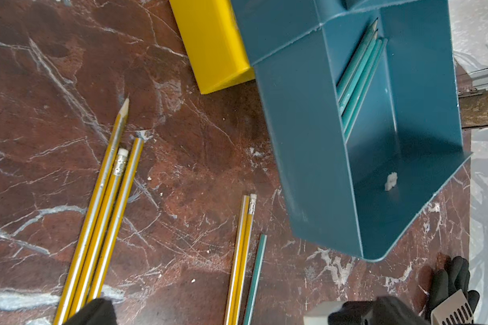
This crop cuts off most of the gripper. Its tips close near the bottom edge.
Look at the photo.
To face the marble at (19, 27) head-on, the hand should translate 15 centimetres left and 8 centimetres up.
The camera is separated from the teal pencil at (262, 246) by 27 centimetres.
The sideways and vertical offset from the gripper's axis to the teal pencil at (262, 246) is 2 centimetres right and 11 centimetres down.
